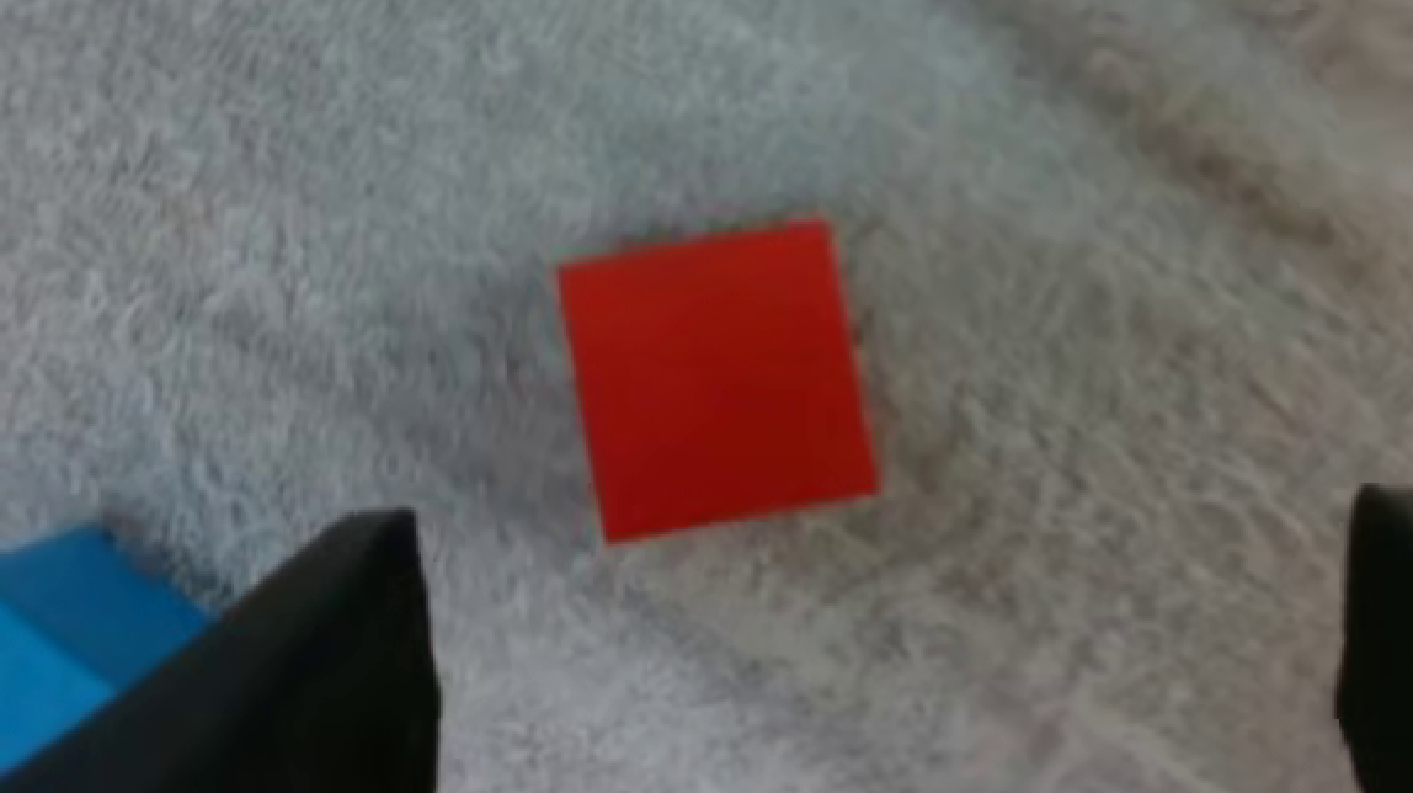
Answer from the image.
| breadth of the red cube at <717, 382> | 0.038 m |
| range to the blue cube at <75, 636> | 0.206 m |
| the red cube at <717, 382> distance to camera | 0.205 m |
